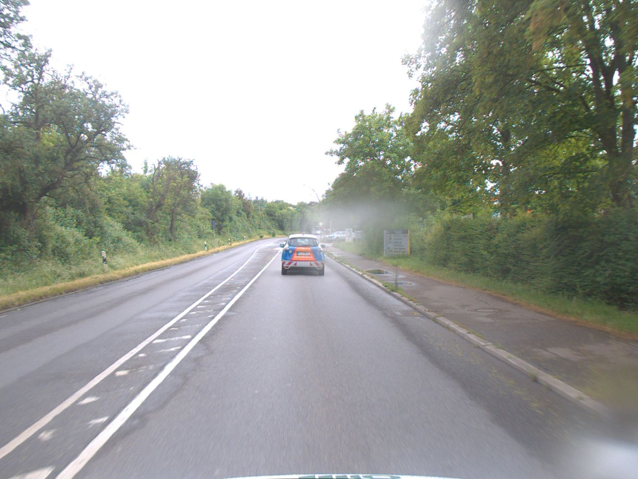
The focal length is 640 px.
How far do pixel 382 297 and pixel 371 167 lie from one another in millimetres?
26320

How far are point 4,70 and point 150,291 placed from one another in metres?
6.59

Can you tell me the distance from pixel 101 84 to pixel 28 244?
6877 mm

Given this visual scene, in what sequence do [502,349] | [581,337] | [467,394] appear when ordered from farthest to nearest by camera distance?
[581,337] → [502,349] → [467,394]

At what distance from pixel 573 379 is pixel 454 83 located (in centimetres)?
1078

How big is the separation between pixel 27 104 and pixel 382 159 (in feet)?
72.5

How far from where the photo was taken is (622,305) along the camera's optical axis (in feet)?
42.4

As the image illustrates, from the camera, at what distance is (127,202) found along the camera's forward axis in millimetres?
46324

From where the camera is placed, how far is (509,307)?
508 inches

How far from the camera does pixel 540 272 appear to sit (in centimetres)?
1673

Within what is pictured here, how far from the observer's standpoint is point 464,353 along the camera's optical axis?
8461mm

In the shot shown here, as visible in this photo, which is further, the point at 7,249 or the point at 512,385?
the point at 7,249

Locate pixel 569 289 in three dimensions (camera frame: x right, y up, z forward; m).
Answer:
(5.79, -1.09, 14.90)

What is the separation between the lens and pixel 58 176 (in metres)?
25.3

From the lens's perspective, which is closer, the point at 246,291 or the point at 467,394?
the point at 467,394

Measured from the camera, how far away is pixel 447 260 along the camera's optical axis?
27.5 m

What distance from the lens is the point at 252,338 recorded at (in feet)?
31.7

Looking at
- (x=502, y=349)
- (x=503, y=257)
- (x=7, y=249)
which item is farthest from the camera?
(x=7, y=249)

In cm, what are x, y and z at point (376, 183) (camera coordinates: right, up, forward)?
(410, 376, 4585)

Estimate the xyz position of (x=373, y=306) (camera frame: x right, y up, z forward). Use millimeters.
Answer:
(1191, -1391, 14016)

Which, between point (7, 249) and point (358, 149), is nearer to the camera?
point (7, 249)

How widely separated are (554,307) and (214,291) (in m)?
8.68

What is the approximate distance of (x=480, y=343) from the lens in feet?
30.7
